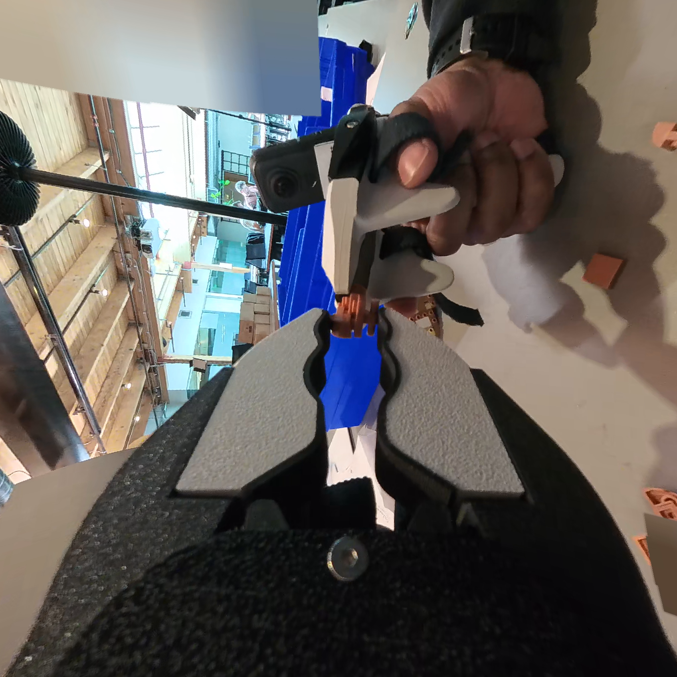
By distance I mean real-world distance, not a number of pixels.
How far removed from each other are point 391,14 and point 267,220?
95.7 cm

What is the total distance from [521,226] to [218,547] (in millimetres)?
203

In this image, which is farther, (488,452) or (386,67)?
(386,67)

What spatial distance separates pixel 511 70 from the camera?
7.38 inches

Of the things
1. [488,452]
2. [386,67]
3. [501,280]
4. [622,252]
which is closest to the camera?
[488,452]

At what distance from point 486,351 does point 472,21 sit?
0.680 feet

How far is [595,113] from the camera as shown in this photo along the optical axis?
6.98 inches

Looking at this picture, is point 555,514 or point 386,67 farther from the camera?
point 386,67

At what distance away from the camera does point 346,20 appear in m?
1.019

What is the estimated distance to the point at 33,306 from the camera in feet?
13.328

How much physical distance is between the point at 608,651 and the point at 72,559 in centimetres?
7.9

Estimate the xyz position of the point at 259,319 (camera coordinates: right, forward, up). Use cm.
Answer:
(-72.5, 307.3, 17.8)

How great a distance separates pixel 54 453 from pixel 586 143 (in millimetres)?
4447

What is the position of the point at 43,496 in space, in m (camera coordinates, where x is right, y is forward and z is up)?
(-0.504, 0.580, -0.273)

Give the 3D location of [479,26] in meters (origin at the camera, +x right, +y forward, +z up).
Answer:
(0.082, 0.181, 0.179)

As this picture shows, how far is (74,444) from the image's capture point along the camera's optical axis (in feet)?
11.123

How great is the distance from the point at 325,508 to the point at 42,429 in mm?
3987

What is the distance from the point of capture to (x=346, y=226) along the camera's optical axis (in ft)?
0.449

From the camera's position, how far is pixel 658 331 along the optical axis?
0.143m

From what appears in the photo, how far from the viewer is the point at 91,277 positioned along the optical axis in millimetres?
4907

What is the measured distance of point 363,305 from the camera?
0.131 metres

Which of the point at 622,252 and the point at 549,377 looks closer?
the point at 622,252

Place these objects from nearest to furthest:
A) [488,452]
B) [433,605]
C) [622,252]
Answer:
[433,605] → [488,452] → [622,252]
